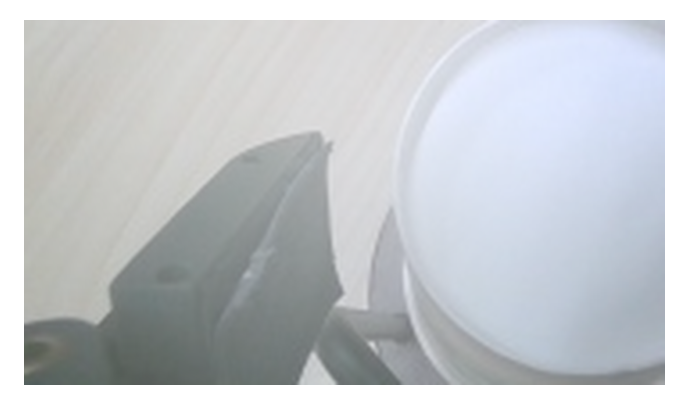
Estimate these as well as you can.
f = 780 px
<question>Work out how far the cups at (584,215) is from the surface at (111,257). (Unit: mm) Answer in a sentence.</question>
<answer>A string stretched from the cups at (584,215) to the surface at (111,257) would measure 196 mm.</answer>
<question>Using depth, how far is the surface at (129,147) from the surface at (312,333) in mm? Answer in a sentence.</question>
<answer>The Euclidean distance from the surface at (129,147) to the surface at (312,333) measures 193 mm.</answer>
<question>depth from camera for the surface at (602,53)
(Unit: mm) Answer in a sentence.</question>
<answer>The surface at (602,53) has a depth from the camera of 107 mm.</answer>
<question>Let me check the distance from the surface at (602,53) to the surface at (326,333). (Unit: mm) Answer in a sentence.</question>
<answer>Going straight from the surface at (602,53) to the surface at (326,333) covers 54 mm.</answer>
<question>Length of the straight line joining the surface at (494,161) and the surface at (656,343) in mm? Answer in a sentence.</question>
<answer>The surface at (494,161) and the surface at (656,343) are 33 mm apart.</answer>
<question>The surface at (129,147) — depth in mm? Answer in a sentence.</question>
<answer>Along the camera's viewing axis, the surface at (129,147) is 277 mm out.</answer>
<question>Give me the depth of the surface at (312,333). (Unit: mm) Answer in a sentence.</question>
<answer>The surface at (312,333) lies at roughly 98 mm from the camera.</answer>
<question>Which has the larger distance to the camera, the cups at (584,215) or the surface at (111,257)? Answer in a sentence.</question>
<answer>Comparing the cups at (584,215) with the surface at (111,257), the object at greater depth is the surface at (111,257).</answer>
